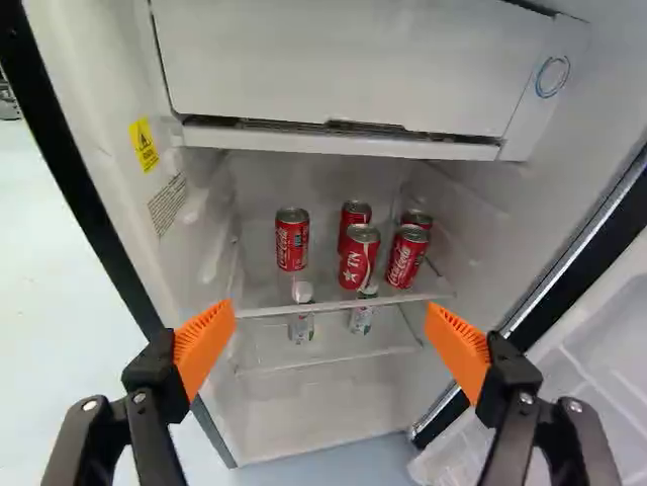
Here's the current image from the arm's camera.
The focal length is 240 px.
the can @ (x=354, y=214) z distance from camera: 16.8 in
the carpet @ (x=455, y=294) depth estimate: not found
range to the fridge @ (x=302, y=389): 23.8 in
